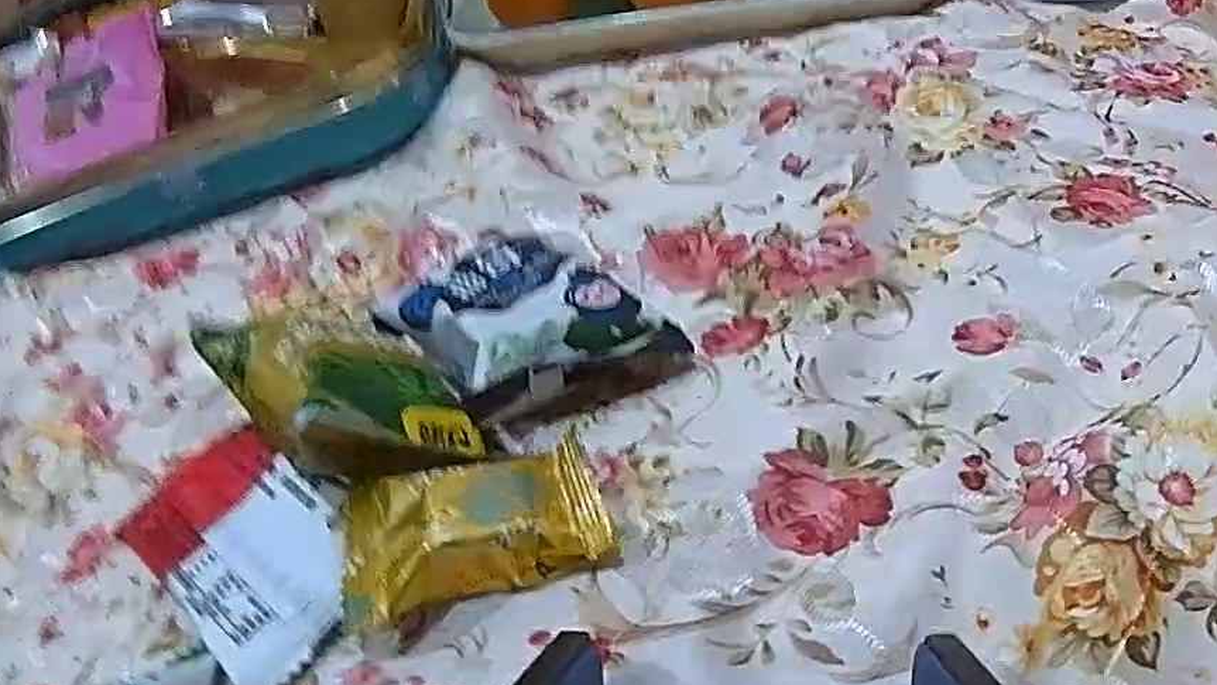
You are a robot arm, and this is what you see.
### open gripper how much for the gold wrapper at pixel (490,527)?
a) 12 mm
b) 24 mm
b

